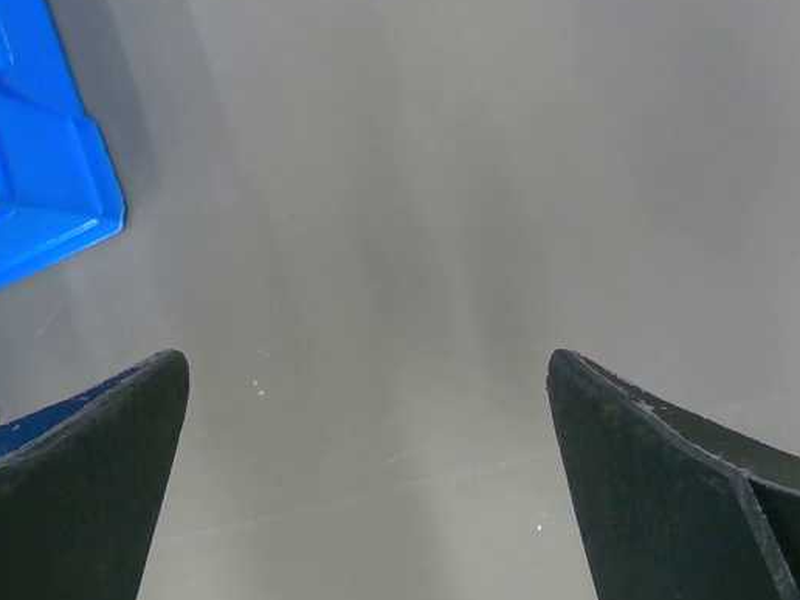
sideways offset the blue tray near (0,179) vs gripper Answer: Left by 131 mm.
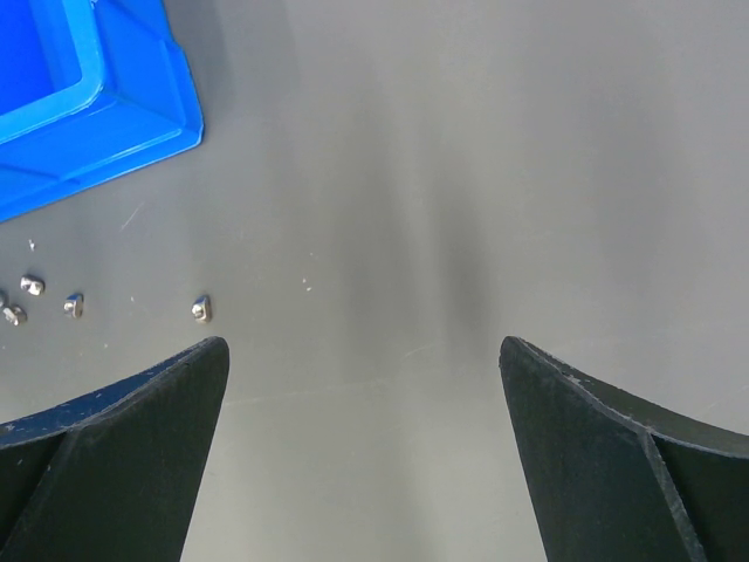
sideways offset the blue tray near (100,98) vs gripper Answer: Left by 105 mm.
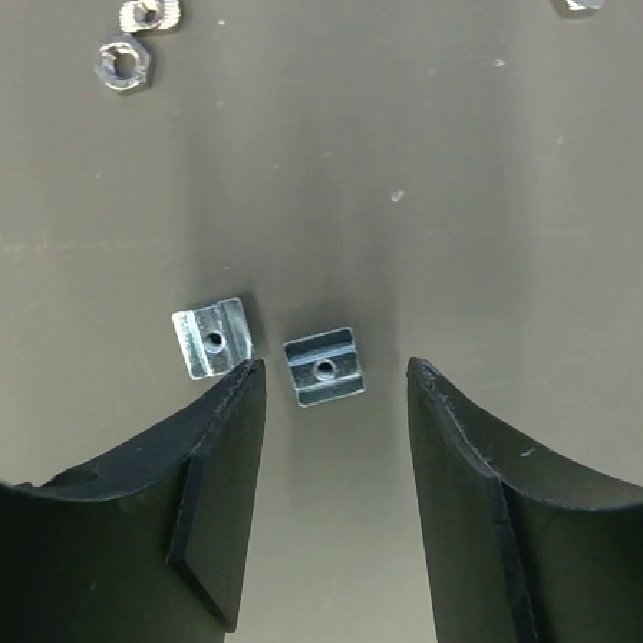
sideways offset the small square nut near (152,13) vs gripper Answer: Left by 48 mm.
